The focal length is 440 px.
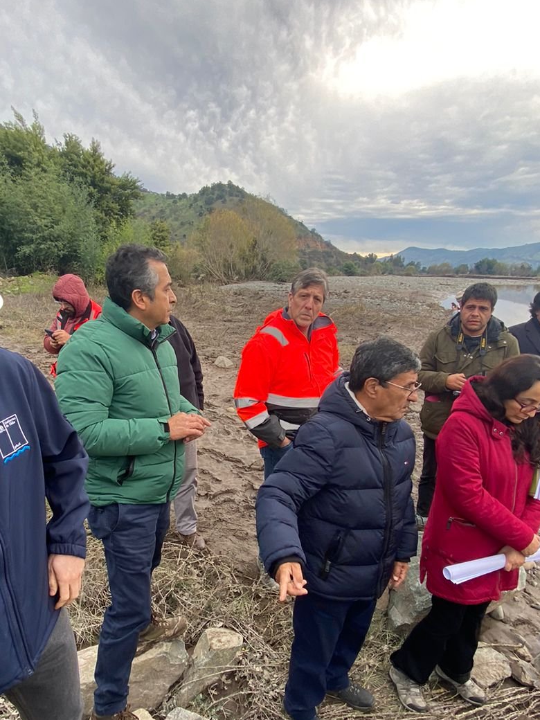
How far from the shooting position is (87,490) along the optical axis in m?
1.71

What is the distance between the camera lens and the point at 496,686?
2212mm

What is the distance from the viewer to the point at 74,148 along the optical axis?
23233 millimetres

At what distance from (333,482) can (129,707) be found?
4.44 feet

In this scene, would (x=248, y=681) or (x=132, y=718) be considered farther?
(x=248, y=681)

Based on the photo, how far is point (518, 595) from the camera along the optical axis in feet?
9.73

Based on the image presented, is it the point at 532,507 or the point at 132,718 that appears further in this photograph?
the point at 532,507

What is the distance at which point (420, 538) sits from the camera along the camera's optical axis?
3.16m

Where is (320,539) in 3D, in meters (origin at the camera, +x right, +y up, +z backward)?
(0.20, -0.74, -1.72)

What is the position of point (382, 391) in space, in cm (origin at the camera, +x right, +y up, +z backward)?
(42, -13, -171)

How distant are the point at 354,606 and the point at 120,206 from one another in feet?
82.9

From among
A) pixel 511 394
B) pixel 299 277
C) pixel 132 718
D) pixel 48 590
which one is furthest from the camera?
pixel 299 277

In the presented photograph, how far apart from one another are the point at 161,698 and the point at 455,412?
1.96 metres

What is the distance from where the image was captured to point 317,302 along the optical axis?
2.84 m

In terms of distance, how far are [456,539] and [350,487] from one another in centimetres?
71

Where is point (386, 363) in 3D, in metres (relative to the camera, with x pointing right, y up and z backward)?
(0.43, -0.03, -1.70)

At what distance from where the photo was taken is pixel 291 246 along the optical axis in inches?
1118

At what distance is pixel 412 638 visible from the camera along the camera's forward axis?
6.99ft

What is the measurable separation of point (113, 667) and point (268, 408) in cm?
175

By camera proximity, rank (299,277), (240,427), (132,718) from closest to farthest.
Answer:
(132,718), (299,277), (240,427)

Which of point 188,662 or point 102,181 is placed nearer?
point 188,662

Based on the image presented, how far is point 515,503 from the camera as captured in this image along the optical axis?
2.09 meters

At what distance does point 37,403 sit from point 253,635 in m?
1.89
